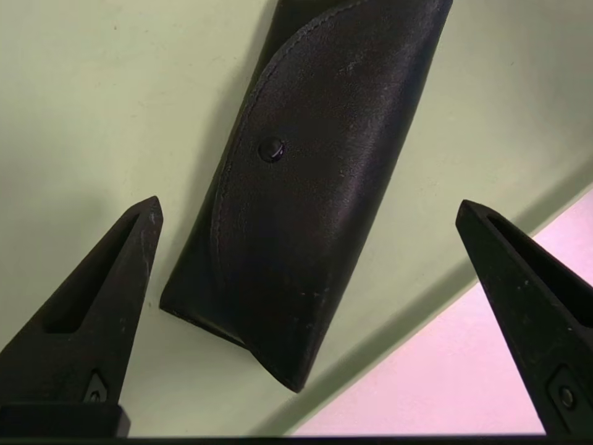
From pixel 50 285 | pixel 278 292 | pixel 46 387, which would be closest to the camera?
pixel 46 387

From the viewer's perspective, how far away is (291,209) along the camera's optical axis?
154 mm

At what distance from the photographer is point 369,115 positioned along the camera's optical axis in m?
0.154

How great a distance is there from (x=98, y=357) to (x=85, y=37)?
0.160 m

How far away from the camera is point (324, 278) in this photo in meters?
0.152

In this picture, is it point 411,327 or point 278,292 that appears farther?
point 411,327

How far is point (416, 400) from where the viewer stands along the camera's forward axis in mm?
204

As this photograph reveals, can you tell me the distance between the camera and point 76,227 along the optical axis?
6.91 inches

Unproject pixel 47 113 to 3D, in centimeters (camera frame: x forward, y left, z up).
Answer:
(17.3, 11.2, 4.9)

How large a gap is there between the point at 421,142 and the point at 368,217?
66 mm

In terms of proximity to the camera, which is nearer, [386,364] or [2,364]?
[2,364]

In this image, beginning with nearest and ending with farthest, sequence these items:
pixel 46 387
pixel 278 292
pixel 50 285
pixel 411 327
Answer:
1. pixel 46 387
2. pixel 278 292
3. pixel 50 285
4. pixel 411 327

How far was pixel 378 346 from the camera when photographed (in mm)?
197

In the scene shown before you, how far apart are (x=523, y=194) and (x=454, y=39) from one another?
87 mm

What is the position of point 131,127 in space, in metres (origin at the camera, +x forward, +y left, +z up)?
(0.179, 0.076, 0.044)

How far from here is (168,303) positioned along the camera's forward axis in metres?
0.172

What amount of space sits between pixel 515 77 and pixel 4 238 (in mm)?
259

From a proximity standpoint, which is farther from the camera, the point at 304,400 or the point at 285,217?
the point at 304,400

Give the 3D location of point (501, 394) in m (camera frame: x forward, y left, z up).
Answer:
(0.211, -0.107, -0.090)

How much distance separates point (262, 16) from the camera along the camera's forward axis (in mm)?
188

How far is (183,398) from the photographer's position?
18.3cm

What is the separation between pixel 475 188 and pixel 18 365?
20.2 cm

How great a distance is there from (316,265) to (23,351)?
10.2 cm
